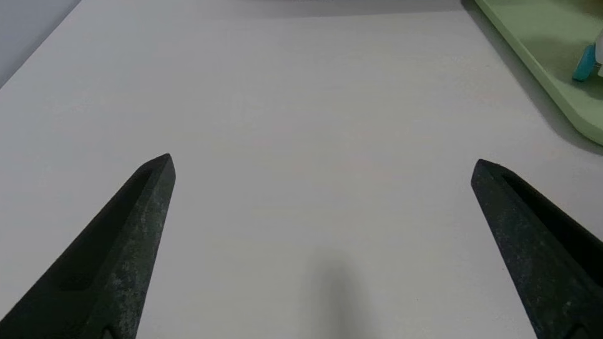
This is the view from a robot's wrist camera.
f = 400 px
[request] Which of point [552, 233] or point [457, 2] is the shorter distance from the camera?
[reply] point [552, 233]
[request] Determine whether point [221, 5] or point [522, 137] is closer to the camera.
[reply] point [522, 137]
[request] Quick sanity check: point [591, 224] more than 10 cm out from the camera? Yes or no?
[reply] yes
[request] For this image, determine the depth of point [44, 93]. I need it in cm. Roughly is fine.
[reply] 33
[request] Find the distance between point [441, 150] and the camera. I need it in cm. Roughly is fine.
[reply] 26
[request] Estimate the true distance between point [591, 224] and point [221, 5]. I need it in cm. Roughly is fine.
[reply] 39
